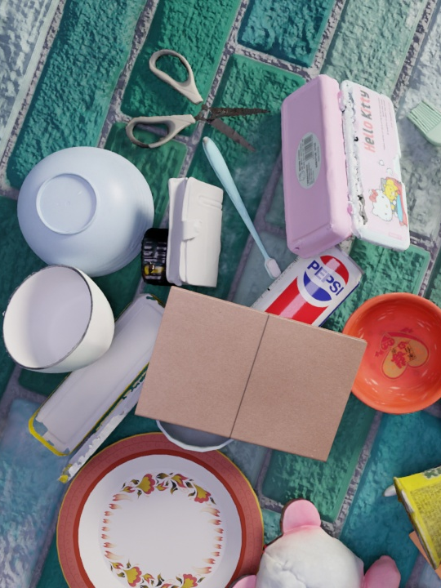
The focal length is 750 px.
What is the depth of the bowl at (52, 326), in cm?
80.5
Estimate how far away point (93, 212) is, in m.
0.779
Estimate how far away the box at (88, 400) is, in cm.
81.1
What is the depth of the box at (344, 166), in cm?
80.3
